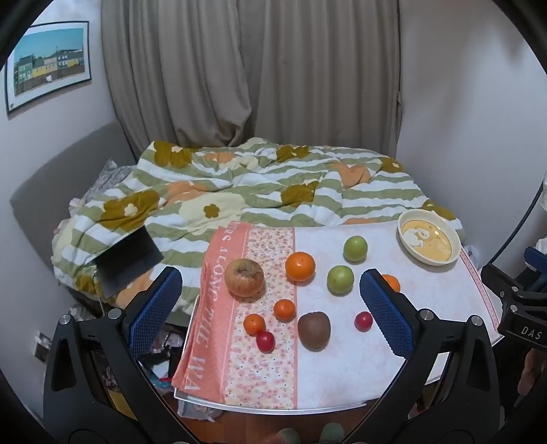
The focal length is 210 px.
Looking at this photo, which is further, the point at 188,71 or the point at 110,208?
the point at 188,71

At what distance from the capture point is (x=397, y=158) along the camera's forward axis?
4.541 ft

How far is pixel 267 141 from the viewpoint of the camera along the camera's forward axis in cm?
141.5

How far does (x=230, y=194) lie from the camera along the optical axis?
89.6cm

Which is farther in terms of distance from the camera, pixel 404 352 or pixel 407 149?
pixel 407 149

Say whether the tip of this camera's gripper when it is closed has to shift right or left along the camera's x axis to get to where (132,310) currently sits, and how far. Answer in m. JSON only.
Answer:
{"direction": "left", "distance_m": 0.061}

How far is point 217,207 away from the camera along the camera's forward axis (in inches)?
33.81

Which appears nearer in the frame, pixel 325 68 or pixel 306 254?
pixel 306 254

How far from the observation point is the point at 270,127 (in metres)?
1.454

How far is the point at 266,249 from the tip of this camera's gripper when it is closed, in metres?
0.340

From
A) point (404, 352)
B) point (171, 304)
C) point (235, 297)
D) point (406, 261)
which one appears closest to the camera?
point (404, 352)

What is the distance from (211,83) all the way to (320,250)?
1.231 metres

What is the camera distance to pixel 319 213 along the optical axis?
780 millimetres

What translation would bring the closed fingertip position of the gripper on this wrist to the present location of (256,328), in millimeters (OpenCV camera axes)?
(-24, 156, 167)

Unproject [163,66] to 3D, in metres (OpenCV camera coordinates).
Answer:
(-0.727, -0.952, 1.029)

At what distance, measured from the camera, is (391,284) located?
1.042 feet

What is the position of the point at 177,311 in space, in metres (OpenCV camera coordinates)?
(-0.304, 0.332, 0.572)

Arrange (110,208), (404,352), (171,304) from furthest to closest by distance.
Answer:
(110,208), (171,304), (404,352)

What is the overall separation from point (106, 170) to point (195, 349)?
135.0 centimetres

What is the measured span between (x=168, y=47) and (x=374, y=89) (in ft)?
4.823

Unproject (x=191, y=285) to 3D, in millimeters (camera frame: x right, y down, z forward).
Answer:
(-255, 242, 601)

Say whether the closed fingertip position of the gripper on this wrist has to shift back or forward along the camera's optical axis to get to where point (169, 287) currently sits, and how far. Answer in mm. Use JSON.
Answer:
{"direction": "back", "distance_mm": 33}

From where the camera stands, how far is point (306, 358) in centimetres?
26.9

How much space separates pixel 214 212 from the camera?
84.5 centimetres

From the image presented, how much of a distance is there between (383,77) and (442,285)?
146.4 cm

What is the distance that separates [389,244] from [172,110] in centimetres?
145.9

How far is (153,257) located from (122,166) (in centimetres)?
89.0
